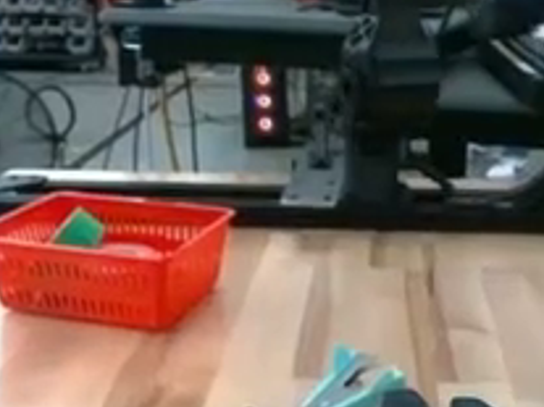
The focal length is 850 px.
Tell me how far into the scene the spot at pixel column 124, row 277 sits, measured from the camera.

around 21.5 in

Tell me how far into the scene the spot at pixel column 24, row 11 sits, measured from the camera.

around 144.6 in

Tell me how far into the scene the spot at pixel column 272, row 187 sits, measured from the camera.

around 31.6 in

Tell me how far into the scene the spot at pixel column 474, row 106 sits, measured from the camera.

around 34.0 in

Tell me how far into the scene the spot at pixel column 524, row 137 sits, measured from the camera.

around 33.8 in

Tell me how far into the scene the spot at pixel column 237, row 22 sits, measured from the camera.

around 41.9 in

